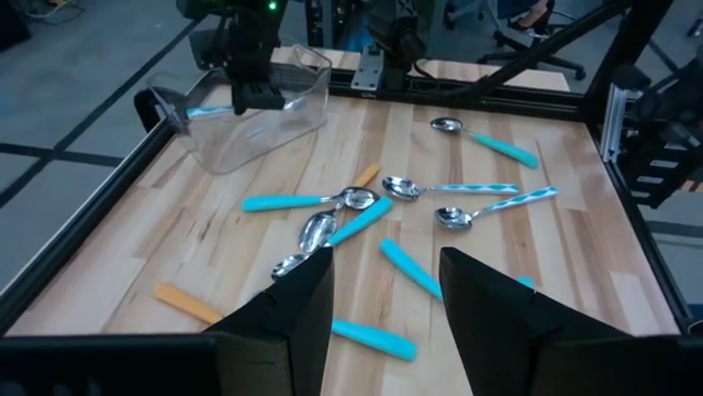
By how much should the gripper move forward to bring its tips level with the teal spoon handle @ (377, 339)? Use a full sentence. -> The forward distance from the fingertips along the approach axis to the teal spoon handle @ (377, 339) is 20.2cm.
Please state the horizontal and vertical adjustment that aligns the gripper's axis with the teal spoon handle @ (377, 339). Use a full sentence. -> The in-plane displacement from the gripper axis to the teal spoon handle @ (377, 339) amounts to 1.2cm right and 20.5cm down.
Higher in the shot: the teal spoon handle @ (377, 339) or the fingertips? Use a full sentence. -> In the shot, the fingertips appear higher than the teal spoon handle @ (377, 339).
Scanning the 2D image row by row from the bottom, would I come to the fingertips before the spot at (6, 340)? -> No.
